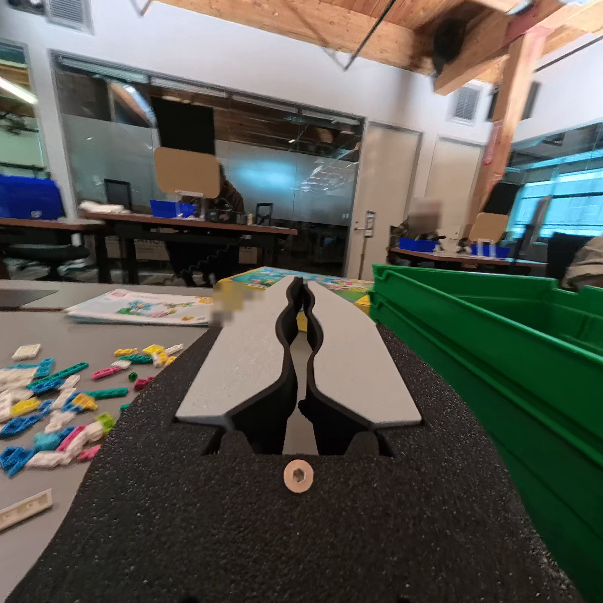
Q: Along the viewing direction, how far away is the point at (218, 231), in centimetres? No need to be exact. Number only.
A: 164
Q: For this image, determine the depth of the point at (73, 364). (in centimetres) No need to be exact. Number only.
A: 26
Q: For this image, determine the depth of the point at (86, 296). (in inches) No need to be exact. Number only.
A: 18
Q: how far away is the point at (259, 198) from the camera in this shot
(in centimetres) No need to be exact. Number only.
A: 366
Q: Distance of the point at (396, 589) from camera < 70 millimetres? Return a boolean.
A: True
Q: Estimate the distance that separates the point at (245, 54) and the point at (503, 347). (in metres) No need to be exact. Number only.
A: 4.29
